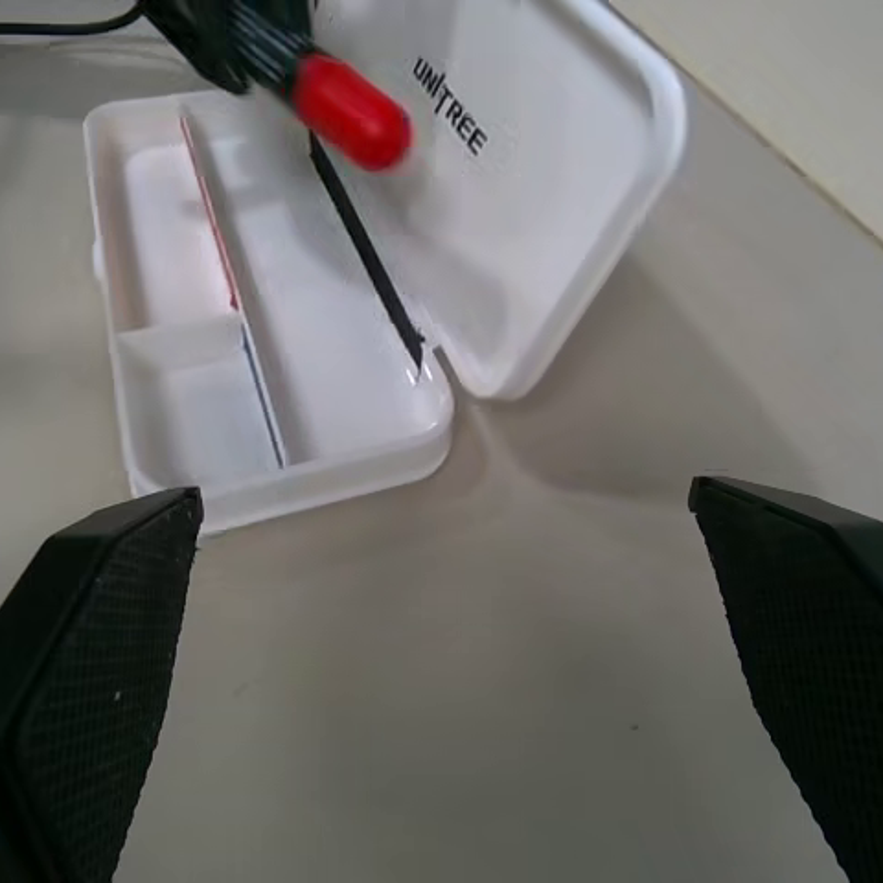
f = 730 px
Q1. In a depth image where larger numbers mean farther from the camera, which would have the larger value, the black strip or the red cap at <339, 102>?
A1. the black strip

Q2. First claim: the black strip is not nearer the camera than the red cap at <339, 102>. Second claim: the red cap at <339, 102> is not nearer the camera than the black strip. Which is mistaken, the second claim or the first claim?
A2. the second claim

